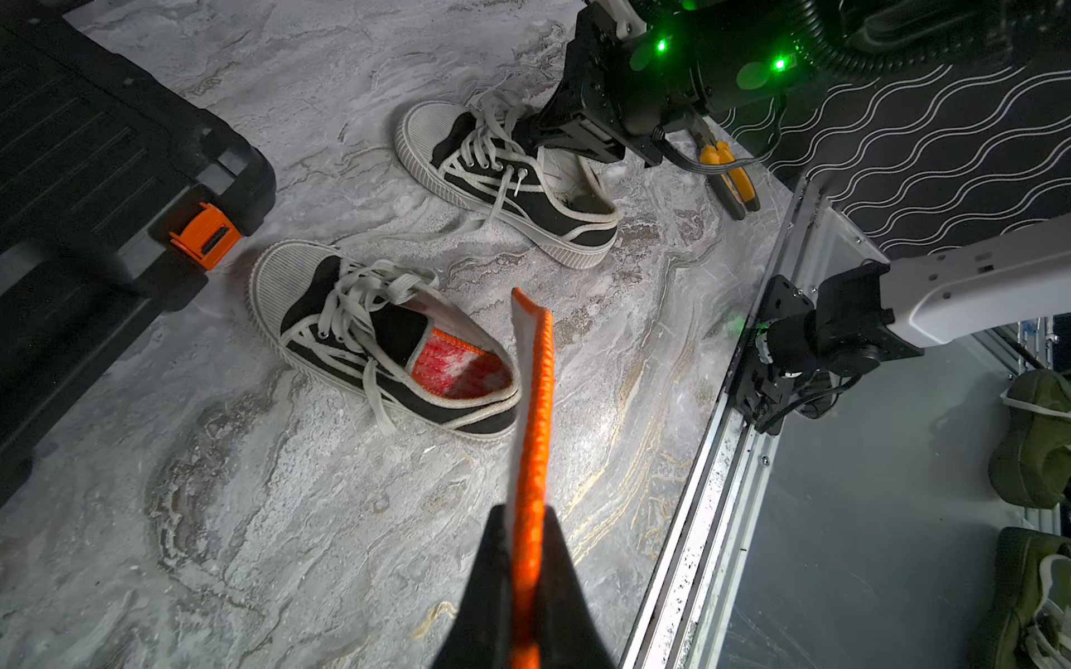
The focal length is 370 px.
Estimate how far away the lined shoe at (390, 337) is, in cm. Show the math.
True span ≈ 23.4 cm
Edges: (267, 248), (512, 427)
Span in the image = sqrt((512 - 267)^2 + (427 - 248)^2) = 303 px
Distance = focal length * true span / span in the image = 370 * 23.4 / 303 = 28.6 cm
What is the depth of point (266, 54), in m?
0.377
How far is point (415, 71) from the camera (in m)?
0.425
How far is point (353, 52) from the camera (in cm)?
40.7
